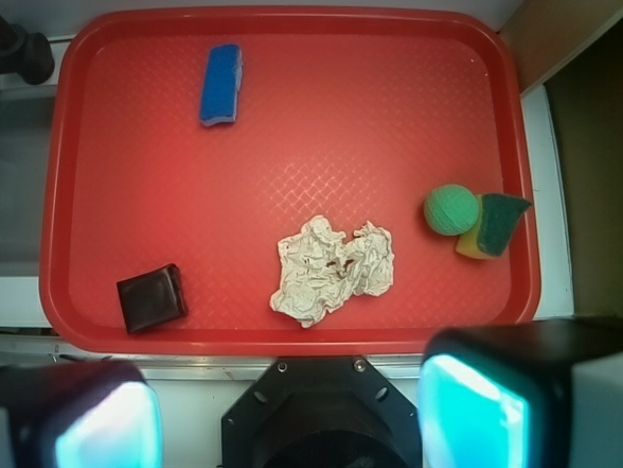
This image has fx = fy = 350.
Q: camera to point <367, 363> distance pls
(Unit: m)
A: 0.267 meters
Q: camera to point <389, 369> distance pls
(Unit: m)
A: 0.285 meters
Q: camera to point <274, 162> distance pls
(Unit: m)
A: 0.303 meters
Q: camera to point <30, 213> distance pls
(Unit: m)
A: 0.285 meters
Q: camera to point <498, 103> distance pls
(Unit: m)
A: 0.324 meters
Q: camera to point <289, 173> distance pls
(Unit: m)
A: 0.303 meters
